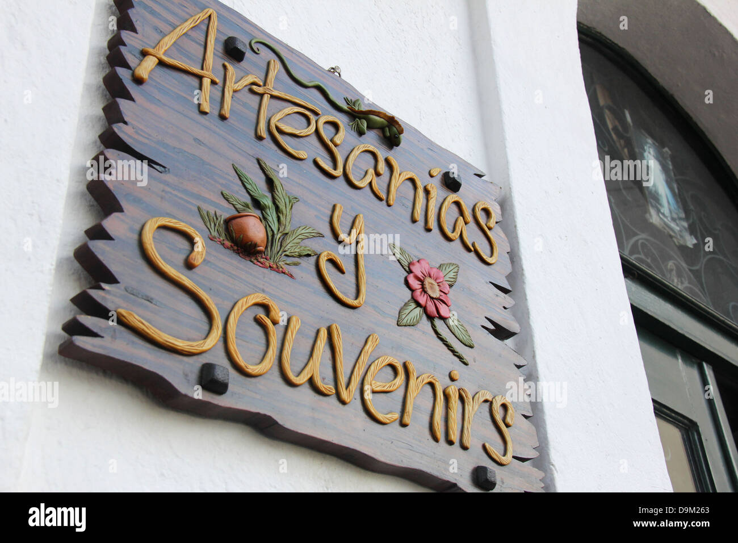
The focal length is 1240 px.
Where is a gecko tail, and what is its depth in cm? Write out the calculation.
Position in the image: (294, 75)
Endpoints: (251, 39), (347, 112)
Span in pixels = √((347 - 251)² + (112 - 39)²) = 121 px
Physical span ≈ 14.9 cm
Depth = focal length · physical span / span in pixels = 1240 · 14.9 / 121 = 152.7 cm
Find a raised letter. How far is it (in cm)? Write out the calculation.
Position in the image: (177, 280)
Endpoints: (166, 217), (182, 353)
Span in pixels = √((182 - 166)² + (353 - 217)²) = 137 px
Physical span ≈ 13.8 cm
Depth = focal length · physical span / span in pixels = 1240 · 13.8 / 137 = 124.9 cm
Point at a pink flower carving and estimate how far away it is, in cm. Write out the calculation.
Position in the image: (428, 288)
Endpoints: (413, 260), (445, 317)
Span in pixels = √((445 - 413)² + (317 - 260)²) = 65 px
Physical span ≈ 8.2 cm
Depth = focal length · physical span / span in pixels = 1240 · 8.2 / 65 = 156.4 cm
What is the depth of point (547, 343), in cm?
166.5
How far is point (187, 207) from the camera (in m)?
1.305
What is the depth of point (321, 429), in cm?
131.3
